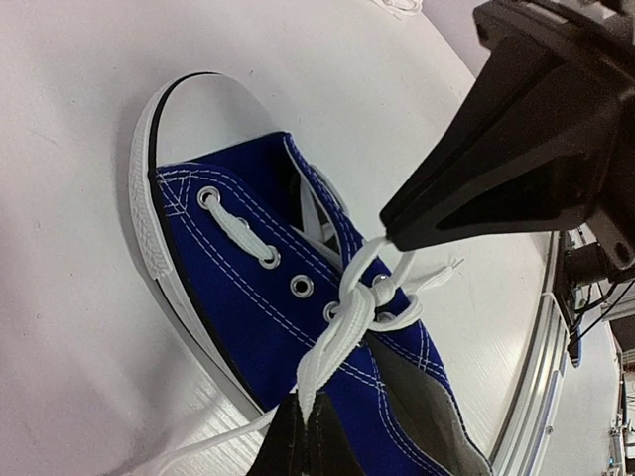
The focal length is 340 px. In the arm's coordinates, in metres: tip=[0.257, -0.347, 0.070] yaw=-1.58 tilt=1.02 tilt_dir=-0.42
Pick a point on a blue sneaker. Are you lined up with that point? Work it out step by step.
Blue sneaker: pixel (259, 260)
Going straight down, the gripper lands at: (255, 397)
Offset right in the image ≈ -0.006 m
Offset up in the image ≈ 0.054 m
Image right, in the arm's axes = (cos(yaw), sin(yaw)) = (cos(-1.58), sin(-1.58)) = (-0.009, -1.000)
Image up, in the arm's axes = (-sin(yaw), cos(yaw)) = (1.000, -0.009)
Move = offset right * image right + offset up * image up = -0.006 * (-0.009, -1.000) + 0.054 * (1.000, -0.009) = (0.054, 0.006) m
Goal = tip + move = (0.257, -0.347) + (0.054, 0.006) = (0.311, -0.341) m
Distance to move = sqrt(0.054^2 + 0.006^2) = 0.054 m
Lined up (within 0.02 m)? 0.054 >= 0.02, so no
